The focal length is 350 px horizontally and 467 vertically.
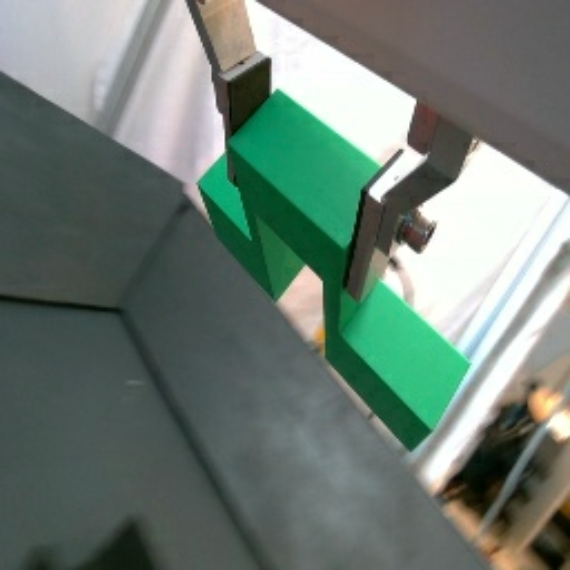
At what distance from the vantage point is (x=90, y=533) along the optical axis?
0.990 ft

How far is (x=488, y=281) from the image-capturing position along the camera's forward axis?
0.497 metres

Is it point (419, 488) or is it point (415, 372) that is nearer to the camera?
point (415, 372)

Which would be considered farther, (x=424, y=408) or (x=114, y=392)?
(x=114, y=392)

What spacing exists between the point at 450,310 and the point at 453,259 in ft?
0.189

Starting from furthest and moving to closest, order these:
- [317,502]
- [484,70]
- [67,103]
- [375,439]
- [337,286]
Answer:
[67,103], [375,439], [317,502], [337,286], [484,70]

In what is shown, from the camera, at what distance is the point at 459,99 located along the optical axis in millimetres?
63

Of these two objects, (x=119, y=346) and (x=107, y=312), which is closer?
(x=119, y=346)

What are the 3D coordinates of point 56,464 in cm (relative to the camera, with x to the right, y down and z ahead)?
(-20.8, 12.5, 32.4)

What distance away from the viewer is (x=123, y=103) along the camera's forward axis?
89.6 cm

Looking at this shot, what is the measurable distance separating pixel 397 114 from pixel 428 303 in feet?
0.908

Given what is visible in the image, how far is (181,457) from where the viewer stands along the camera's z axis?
1.423 feet

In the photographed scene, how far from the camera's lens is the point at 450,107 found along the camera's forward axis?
0.065 meters

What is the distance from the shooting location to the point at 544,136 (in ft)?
0.185

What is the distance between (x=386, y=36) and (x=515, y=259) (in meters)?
0.516

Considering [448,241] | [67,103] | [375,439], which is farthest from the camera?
[67,103]

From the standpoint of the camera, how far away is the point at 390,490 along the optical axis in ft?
1.452

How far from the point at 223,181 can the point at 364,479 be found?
0.362 metres

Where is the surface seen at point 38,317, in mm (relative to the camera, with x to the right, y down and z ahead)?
(-301, 28, 435)

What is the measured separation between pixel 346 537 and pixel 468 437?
215mm

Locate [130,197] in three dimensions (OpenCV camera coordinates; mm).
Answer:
(-245, -112, 574)

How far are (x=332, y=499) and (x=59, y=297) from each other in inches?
16.21

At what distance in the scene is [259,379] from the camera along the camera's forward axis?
508 mm
